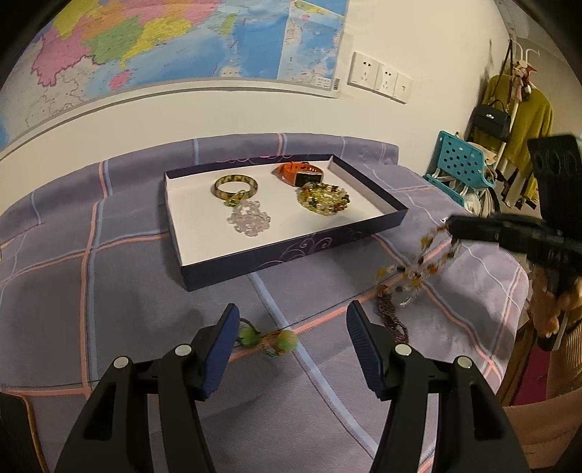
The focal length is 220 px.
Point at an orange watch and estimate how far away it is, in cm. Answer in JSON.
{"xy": [298, 174], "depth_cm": 31.5}
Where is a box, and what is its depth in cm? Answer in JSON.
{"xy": [192, 206], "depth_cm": 25.8}
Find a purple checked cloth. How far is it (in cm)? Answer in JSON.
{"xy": [106, 237], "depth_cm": 19.4}
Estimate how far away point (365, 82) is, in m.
0.399
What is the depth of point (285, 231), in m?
0.251
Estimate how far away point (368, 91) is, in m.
0.425
